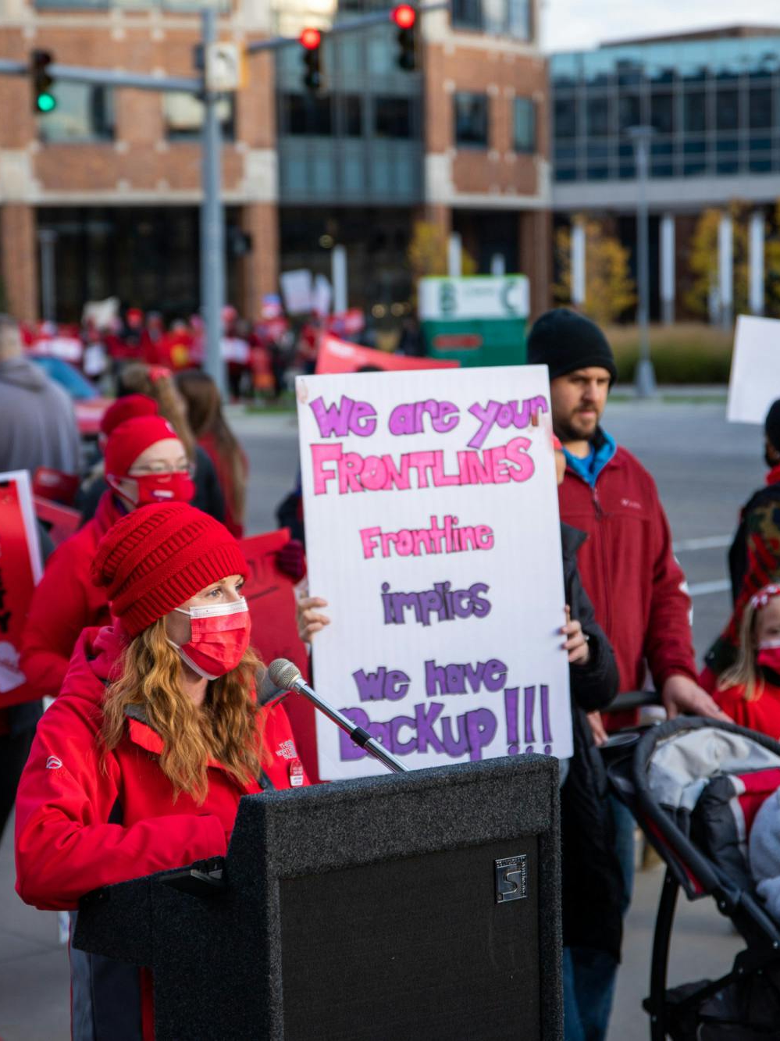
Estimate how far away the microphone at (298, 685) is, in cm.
300.4
